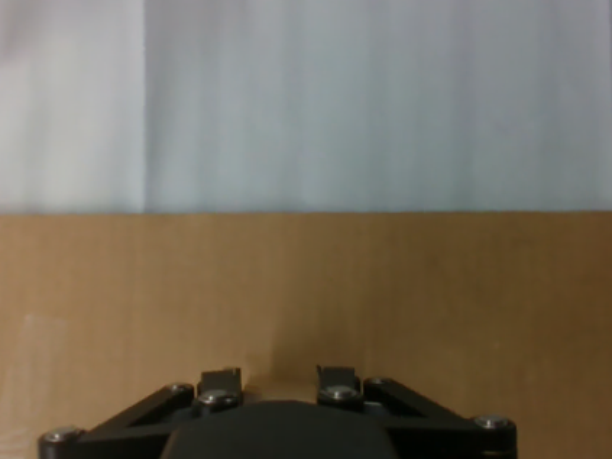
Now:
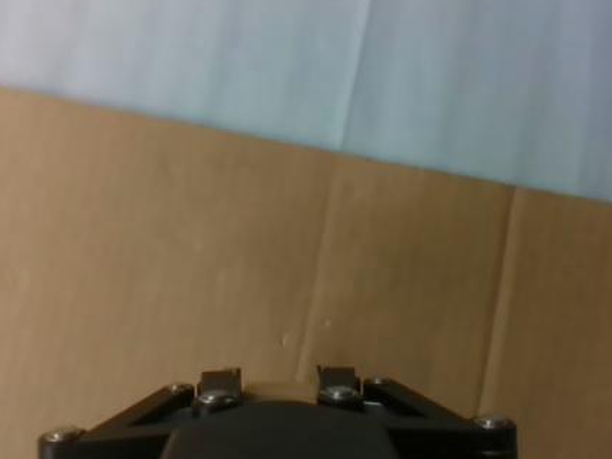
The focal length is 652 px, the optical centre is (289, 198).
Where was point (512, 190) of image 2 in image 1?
out of view
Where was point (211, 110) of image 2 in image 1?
[462, 196]
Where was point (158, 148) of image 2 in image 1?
[419, 248]
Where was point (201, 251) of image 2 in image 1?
[494, 351]
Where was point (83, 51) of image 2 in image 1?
[309, 158]
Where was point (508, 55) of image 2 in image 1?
out of view
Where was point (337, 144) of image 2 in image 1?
[605, 205]
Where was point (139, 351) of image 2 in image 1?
out of view
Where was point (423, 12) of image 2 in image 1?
out of view
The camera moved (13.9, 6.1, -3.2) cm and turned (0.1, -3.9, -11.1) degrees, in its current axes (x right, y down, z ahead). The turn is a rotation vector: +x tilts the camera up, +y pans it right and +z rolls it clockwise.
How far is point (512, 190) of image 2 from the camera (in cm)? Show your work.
Same point in image 1: out of view, so can't triangulate
Estimated depth ≈ 31.5 cm
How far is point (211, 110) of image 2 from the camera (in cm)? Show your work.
Same point in image 1: (462, 196)
Lens distortion: small
With the camera's turn undone = (462, 196) rotated by (-0.1, 3.9, 11.1) degrees = (507, 235)
Shift in x = 507 - 211 = 296 px
Pixels from centre = 507 - 289 = 218 px
Depth = (focal length × move right - pixels from centre × move ahead) / shift = (652 × 13.9 - 218 × (-3.2)) / 296 = (9062.8 - (-697.6)) / 296 = 9760.4 / 296 = 33.0 cm
